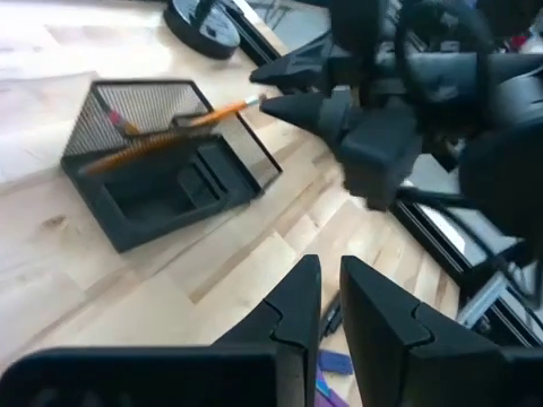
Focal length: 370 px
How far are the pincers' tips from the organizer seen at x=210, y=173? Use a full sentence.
The gap between the jaw tips and the organizer seen at x=210, y=173 is about 30.1 cm.

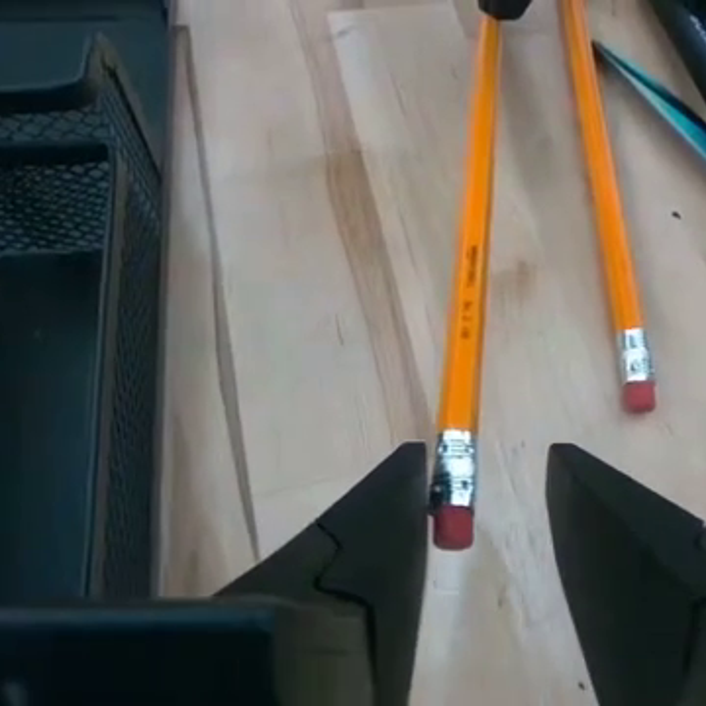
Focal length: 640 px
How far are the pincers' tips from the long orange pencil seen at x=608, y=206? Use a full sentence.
The gap between the jaw tips and the long orange pencil seen at x=608, y=206 is about 10.1 cm.

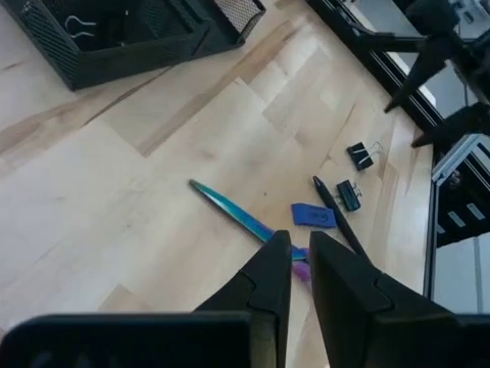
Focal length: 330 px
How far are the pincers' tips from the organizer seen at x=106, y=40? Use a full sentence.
The gap between the jaw tips and the organizer seen at x=106, y=40 is about 25.0 cm.

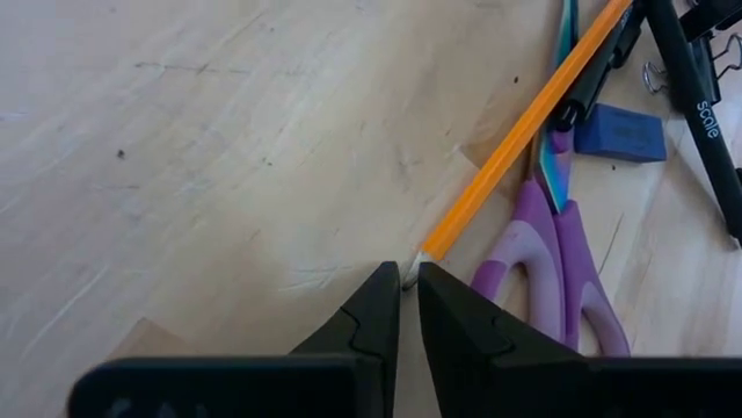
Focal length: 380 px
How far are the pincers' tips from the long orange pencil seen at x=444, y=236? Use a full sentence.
The gap between the jaw tips and the long orange pencil seen at x=444, y=236 is about 1.8 cm.

